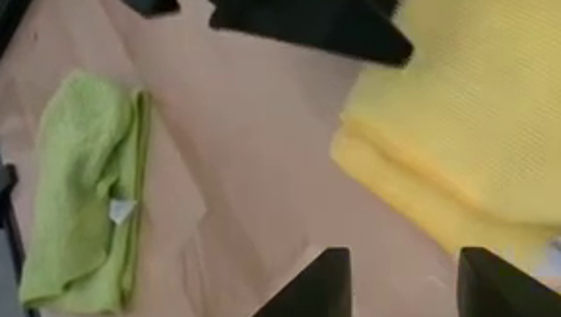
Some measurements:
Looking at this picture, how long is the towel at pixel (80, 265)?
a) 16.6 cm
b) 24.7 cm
a)
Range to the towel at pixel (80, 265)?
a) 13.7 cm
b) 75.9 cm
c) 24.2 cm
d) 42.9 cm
d)
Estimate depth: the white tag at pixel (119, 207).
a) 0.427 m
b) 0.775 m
a)
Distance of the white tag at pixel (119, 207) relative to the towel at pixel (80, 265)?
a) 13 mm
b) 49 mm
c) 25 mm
b)
